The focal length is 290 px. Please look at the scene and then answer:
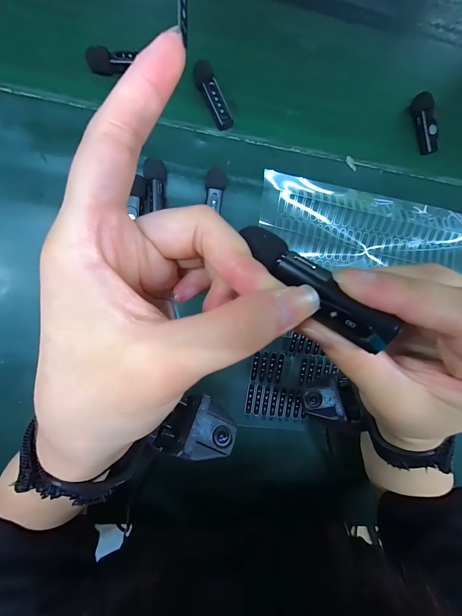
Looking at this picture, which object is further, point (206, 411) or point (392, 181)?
point (392, 181)

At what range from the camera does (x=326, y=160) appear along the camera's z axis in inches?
12.27

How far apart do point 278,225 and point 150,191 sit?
128 millimetres

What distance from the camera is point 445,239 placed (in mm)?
316

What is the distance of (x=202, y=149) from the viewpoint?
0.947ft

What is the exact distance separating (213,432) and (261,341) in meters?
0.084

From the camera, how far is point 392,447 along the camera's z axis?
181 mm

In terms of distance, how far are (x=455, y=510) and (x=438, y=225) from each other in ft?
0.884

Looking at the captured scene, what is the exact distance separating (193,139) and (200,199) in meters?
0.058

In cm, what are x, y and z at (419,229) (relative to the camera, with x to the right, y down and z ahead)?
(20.5, -8.5, 31.2)

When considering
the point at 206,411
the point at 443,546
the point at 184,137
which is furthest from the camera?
the point at 184,137

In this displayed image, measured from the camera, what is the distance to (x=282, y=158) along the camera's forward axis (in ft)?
1.015

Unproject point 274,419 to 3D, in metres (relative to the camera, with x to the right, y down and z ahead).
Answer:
(0.048, 0.122, 0.315)

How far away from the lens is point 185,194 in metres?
0.291

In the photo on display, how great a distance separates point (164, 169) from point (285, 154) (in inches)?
5.17

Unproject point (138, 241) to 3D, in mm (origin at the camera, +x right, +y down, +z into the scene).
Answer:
(-30, -22, 94)

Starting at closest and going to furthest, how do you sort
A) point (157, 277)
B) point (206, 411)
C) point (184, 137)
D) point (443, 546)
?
point (157, 277)
point (206, 411)
point (443, 546)
point (184, 137)

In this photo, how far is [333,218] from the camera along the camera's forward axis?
303 mm

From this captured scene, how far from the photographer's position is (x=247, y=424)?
1.021 ft

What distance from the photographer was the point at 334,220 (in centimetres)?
30.4

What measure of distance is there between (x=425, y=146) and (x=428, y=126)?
1.9 cm

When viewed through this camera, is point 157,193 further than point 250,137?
No

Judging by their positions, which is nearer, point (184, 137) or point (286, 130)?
point (184, 137)
